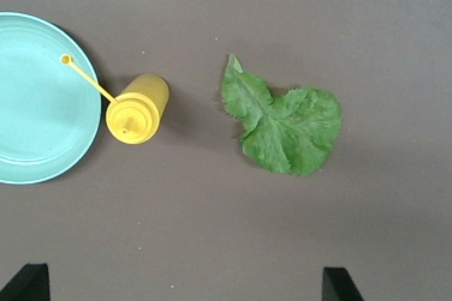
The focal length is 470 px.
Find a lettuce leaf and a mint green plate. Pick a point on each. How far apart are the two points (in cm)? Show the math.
Lettuce leaf: pixel (291, 133), depth ≈ 55.7 cm
Mint green plate: pixel (13, 113), depth ≈ 54.7 cm
Gap across the image ≈ 33.0 cm
Depth gap = 55.7 − 54.7 = 1.0 cm
Straight-line distance = √(gap across the image² + depth gap²) = √(33.0² + 1.0²) = 33.0 cm
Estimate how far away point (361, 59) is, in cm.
55.5
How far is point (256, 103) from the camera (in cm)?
55.1
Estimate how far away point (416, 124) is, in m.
0.572
